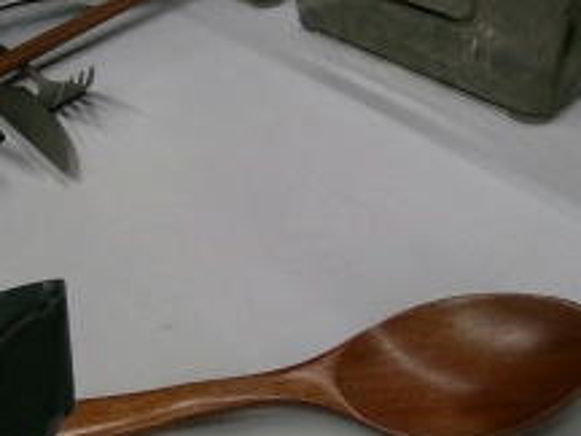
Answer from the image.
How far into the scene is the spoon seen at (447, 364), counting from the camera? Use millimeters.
~144 millimeters
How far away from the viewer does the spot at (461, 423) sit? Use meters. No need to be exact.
~0.14 meters
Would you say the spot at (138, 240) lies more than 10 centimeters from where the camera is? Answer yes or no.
yes
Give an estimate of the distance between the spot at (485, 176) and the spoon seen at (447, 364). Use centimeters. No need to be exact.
~9 centimeters
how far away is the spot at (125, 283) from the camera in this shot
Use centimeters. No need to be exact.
~20 centimeters
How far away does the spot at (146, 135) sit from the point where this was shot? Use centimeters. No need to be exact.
~26 centimeters
